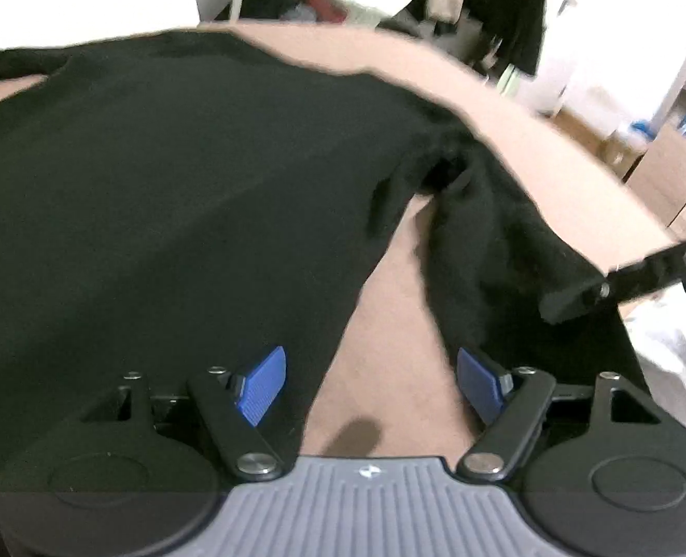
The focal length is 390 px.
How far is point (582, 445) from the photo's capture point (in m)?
0.060

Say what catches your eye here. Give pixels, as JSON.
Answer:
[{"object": "black long-sleeved garment", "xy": [166, 185]}]

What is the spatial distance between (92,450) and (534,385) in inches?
4.15

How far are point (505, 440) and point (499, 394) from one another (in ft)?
0.099

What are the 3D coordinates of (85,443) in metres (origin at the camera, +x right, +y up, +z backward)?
(-0.055, -0.034, -0.063)

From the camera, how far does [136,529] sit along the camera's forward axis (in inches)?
1.78

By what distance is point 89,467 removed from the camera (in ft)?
0.187

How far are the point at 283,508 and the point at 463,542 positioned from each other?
0.093ft

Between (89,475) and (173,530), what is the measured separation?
24mm

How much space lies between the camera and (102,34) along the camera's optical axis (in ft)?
1.756

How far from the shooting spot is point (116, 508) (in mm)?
49

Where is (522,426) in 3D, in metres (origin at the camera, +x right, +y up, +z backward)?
(0.038, -0.032, -0.072)

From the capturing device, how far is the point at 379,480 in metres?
0.061

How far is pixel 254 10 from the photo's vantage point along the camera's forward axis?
2.801ft

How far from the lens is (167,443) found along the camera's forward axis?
0.067 metres

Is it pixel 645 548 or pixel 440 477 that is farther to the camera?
pixel 440 477

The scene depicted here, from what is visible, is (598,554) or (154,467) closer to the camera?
(598,554)
